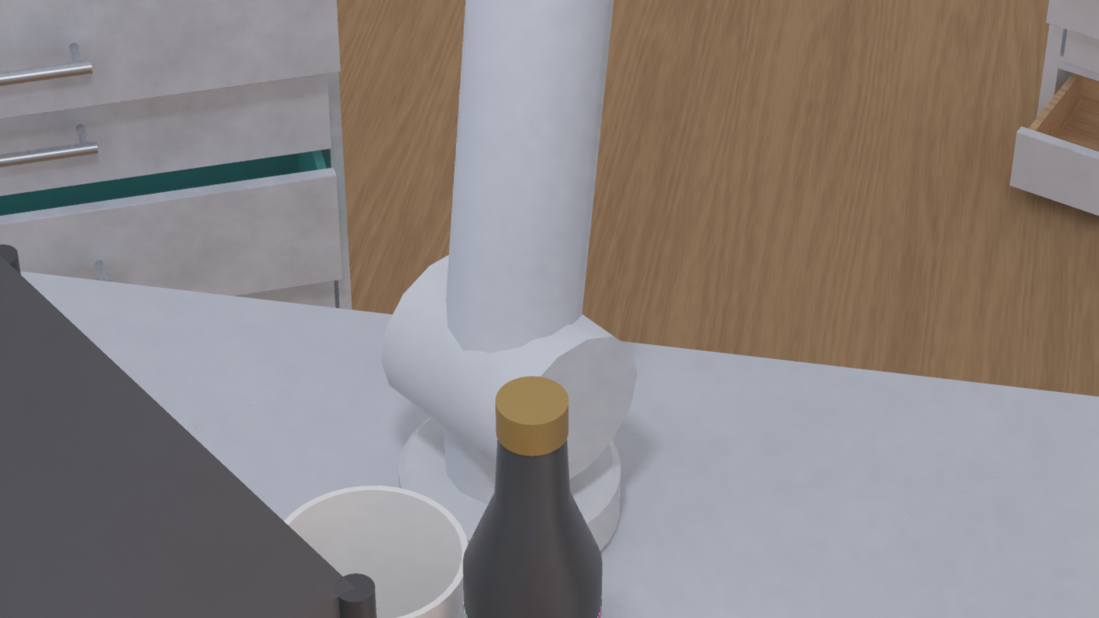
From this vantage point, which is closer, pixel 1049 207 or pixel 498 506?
pixel 498 506

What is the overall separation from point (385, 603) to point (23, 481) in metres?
0.35

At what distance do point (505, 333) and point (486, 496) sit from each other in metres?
0.10

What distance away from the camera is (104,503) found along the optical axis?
97.8 centimetres

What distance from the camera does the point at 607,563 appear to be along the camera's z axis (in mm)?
1394

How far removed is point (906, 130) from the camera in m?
3.08

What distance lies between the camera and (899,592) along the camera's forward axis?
4.523ft

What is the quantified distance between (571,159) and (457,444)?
0.588 feet

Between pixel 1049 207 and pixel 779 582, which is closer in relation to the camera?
pixel 779 582

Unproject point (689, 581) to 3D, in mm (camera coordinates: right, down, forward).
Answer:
(69, 135, 1384)

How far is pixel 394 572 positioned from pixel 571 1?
284mm

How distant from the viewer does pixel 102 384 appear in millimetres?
1027

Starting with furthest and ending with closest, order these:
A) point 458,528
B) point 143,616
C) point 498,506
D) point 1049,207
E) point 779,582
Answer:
point 1049,207, point 779,582, point 458,528, point 498,506, point 143,616

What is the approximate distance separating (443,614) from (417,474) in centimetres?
17.2

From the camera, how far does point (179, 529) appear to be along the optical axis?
3.176 feet

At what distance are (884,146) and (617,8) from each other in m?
0.40

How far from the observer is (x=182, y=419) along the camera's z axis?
4.840 feet

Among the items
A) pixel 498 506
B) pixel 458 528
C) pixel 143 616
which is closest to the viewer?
pixel 143 616

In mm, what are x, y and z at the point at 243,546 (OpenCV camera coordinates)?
(-105, 82, 962)

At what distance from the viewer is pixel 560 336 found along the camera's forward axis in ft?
4.31

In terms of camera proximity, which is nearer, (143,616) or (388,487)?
(143,616)

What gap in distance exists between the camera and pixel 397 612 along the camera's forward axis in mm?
1311

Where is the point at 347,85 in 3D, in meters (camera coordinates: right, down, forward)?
(-0.228, -0.253, 3.150)
